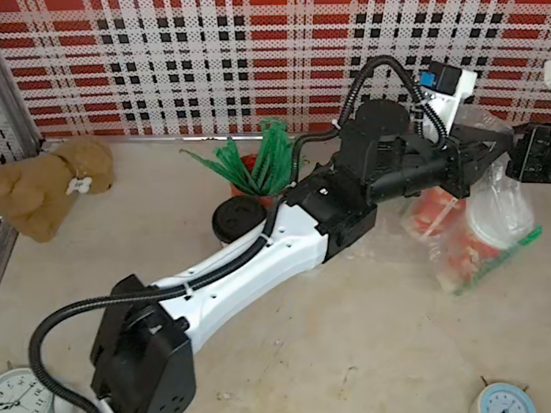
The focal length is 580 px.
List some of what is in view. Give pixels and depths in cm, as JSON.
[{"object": "brown teddy bear", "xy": [34, 193], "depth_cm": 98.5}]
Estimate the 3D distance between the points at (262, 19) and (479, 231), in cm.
56.7
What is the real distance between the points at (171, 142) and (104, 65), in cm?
22.2
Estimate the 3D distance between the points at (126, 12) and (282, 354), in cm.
66.0
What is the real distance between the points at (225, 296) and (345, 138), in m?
0.199
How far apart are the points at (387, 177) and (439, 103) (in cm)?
10.4
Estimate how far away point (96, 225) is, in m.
1.080
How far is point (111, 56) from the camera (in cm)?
112.1
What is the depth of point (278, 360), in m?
0.926
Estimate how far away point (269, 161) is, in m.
0.993
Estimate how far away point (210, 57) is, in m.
1.125
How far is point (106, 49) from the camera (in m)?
1.104
